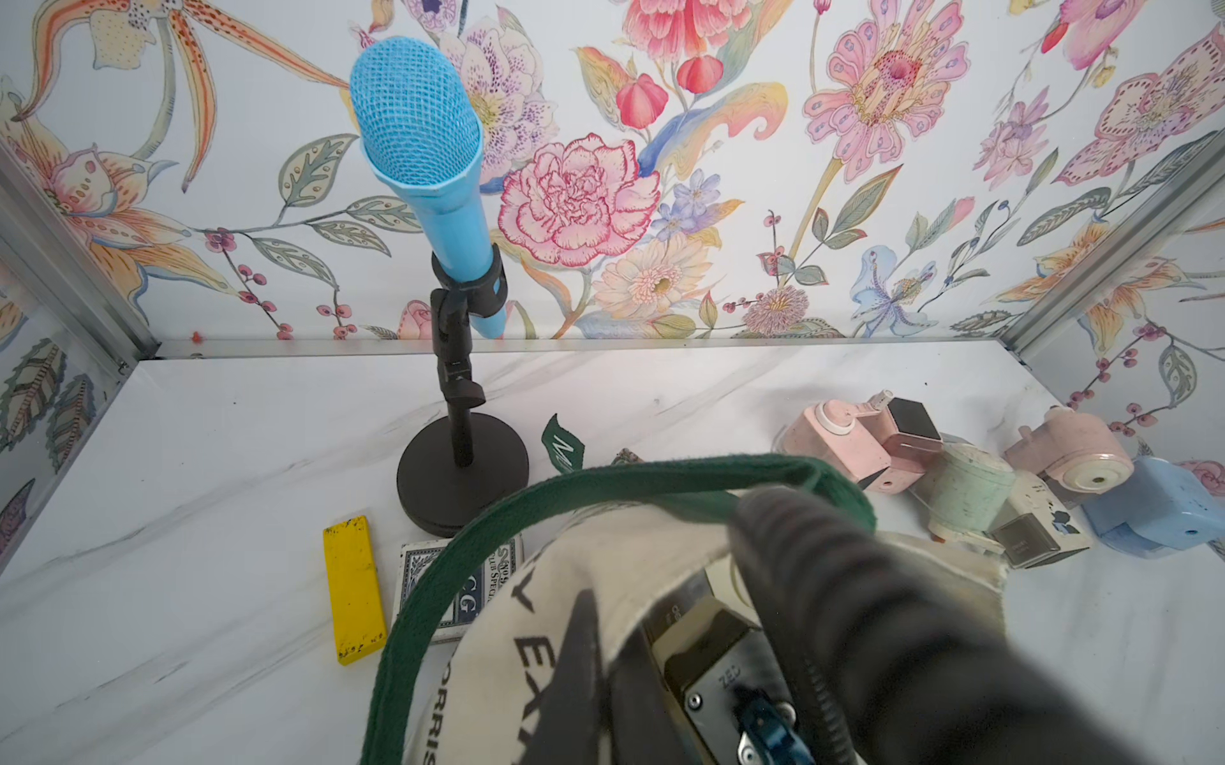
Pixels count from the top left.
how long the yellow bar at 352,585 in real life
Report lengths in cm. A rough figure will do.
approx. 9 cm

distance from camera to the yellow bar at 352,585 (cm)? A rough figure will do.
approx. 31 cm

